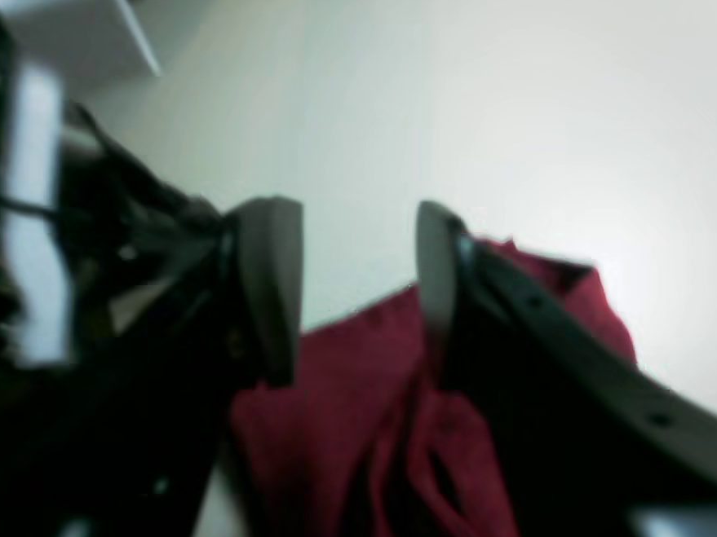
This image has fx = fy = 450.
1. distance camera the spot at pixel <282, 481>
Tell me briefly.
About 7.9 inches.
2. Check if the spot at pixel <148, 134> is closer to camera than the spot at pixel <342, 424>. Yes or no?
No.
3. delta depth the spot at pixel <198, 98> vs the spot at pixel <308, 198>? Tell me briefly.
By about 1.9 inches.
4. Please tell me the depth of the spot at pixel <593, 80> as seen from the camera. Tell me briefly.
10.6 inches from the camera.
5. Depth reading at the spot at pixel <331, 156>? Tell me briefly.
Approximately 10.8 inches.
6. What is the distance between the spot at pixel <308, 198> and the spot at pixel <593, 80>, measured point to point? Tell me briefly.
The distance is about 7.3 inches.
